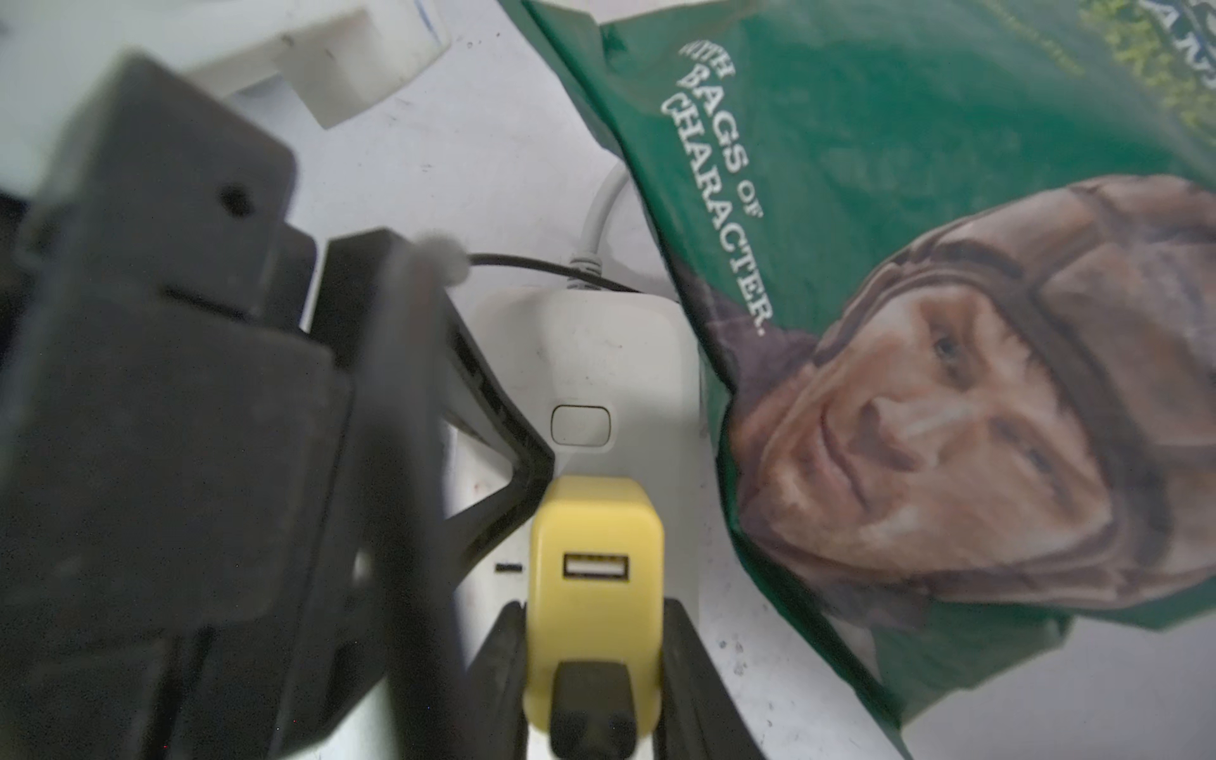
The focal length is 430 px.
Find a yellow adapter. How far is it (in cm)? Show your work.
Pixel: (597, 529)
Edges: (527, 604), (662, 608)
Apparent span = sqrt((662 - 527)^2 + (608 - 604)^2) = 135 px
Real span: about 2.4 cm
Depth = focal length * real span / apparent span = 430 * 2.4 / 135 = 7.6 cm
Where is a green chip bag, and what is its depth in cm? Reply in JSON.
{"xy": [922, 180], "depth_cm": 8.9}
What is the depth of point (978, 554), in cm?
7.8
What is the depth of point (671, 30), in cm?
10.0
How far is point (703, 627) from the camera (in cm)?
15.1
